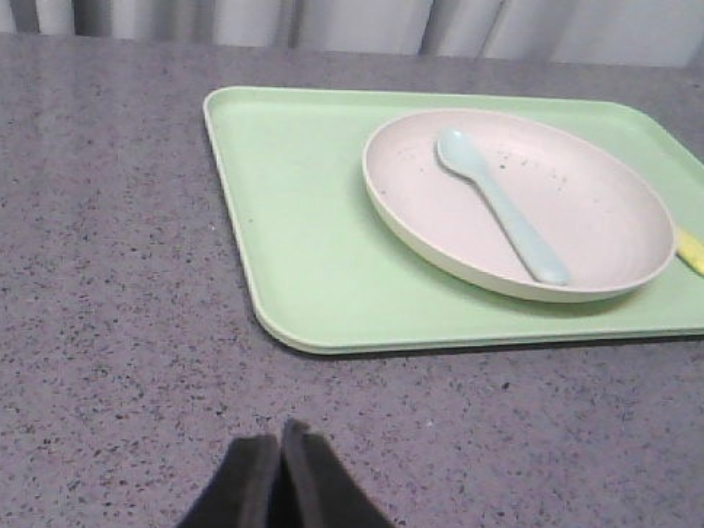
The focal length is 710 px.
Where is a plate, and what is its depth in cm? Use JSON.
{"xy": [601, 217], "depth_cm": 48.4}
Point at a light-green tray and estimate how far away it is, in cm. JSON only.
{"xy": [336, 284], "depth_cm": 40.4}
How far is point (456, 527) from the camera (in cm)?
30.4
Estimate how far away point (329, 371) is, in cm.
35.8
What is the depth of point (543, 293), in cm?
38.8
